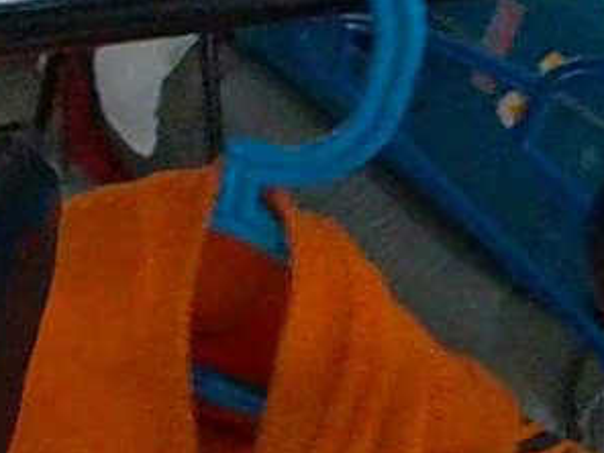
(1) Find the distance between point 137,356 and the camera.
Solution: Depth: 6.7 inches.
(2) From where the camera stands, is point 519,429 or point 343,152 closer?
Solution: Point 343,152 is closest.
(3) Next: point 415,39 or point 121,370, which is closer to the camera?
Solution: Point 415,39, it seems.
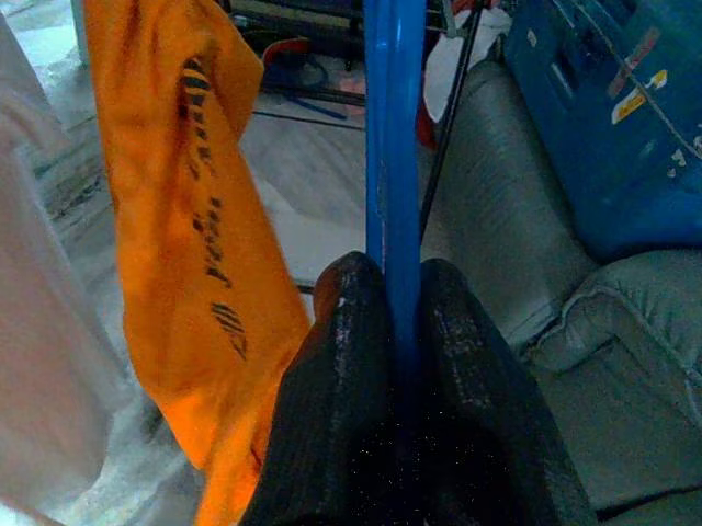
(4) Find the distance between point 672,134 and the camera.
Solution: Depth: 13.5 inches.
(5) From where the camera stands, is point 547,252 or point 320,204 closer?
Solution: Point 547,252 is closest.
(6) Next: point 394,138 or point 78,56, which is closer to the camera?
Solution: Point 394,138, it seems.
